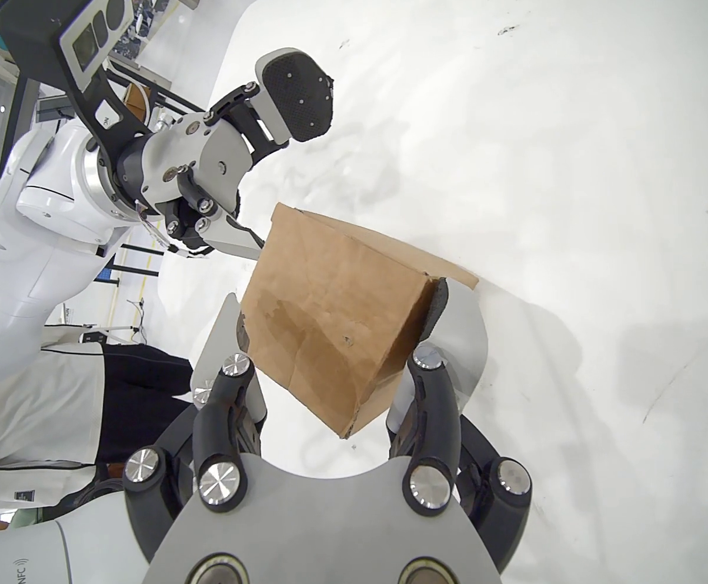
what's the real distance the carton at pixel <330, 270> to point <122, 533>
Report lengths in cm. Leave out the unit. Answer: 41.0
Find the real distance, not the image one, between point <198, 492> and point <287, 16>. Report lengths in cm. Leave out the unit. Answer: 53.7
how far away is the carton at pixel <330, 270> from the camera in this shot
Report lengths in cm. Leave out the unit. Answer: 11.2
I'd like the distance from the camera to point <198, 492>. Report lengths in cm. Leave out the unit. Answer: 5.4
